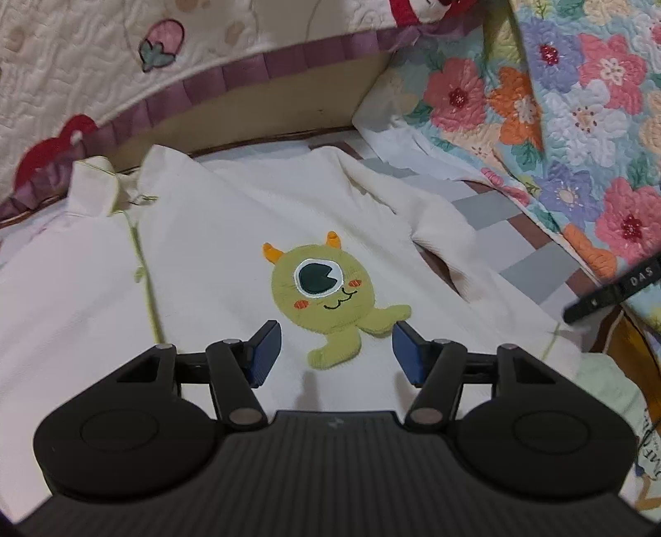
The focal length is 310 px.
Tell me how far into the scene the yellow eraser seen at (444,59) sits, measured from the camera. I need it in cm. I can't find the yellow eraser in this picture.
Tell me the distance between point (499,224) and point (388,15). I need it in cm. 38.6 cm
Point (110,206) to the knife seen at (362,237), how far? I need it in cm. This photo doesn't show any knife.
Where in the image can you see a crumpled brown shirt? I don't see any crumpled brown shirt in this image.
Do you see a cream shirt anywhere? Reply YES or NO. YES
